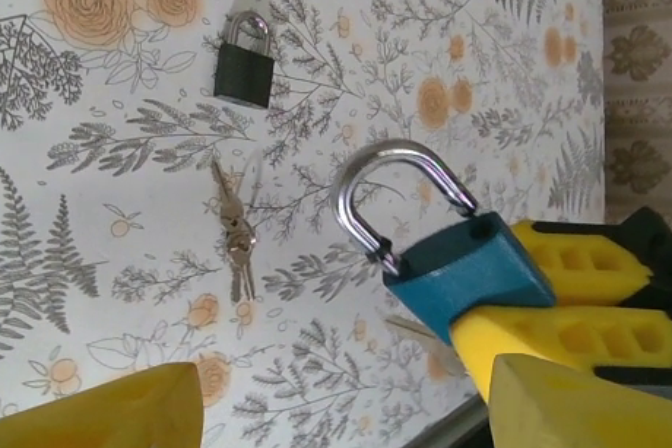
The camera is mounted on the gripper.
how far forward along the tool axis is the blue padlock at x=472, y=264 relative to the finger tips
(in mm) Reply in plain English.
In the gripper's forward direction, the gap from the tips to the blue padlock at x=472, y=264 measures 55 millimeters.
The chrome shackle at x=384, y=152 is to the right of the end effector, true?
Yes.
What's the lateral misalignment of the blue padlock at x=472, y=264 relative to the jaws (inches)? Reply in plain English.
Laterally, the blue padlock at x=472, y=264 lies away from the gripper tips by 1.3 inches right.
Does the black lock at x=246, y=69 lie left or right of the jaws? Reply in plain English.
For alignment with the black lock at x=246, y=69, the direction of travel is left.
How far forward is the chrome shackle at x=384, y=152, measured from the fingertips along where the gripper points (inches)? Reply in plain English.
The approach-axis offset between the TCP and the chrome shackle at x=384, y=152 is 2.8 inches.
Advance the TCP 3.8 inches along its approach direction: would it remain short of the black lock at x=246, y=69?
Yes.
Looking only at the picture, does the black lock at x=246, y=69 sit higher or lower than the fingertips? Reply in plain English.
In the picture, the black lock at x=246, y=69 appears higher than the fingertips.
